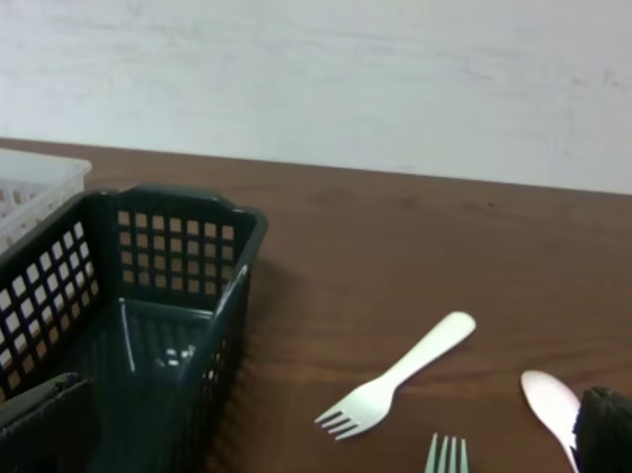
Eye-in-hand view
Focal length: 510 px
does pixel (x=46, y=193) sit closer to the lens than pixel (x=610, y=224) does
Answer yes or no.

yes

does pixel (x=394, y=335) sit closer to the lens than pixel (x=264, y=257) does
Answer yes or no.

yes

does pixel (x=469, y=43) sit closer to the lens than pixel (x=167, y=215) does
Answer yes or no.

no

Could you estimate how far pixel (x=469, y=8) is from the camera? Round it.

20 inches

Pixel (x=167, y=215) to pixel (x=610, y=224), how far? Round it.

19 inches

